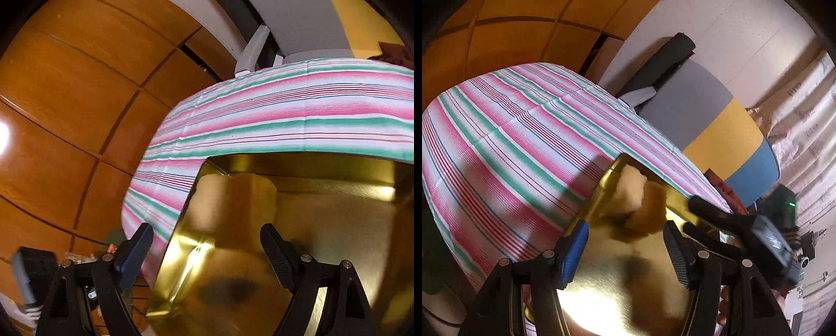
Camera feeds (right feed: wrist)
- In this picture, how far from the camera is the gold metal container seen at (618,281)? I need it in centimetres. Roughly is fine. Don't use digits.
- eighteen centimetres
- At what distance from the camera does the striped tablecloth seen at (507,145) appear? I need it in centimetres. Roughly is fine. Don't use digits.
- twenty centimetres
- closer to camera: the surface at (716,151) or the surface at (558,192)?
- the surface at (558,192)
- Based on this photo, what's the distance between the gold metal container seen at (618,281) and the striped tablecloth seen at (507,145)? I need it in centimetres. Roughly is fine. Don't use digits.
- twenty-six centimetres
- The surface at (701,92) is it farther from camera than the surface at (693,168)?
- yes
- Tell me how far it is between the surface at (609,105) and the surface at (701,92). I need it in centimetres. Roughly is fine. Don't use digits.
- sixty-nine centimetres
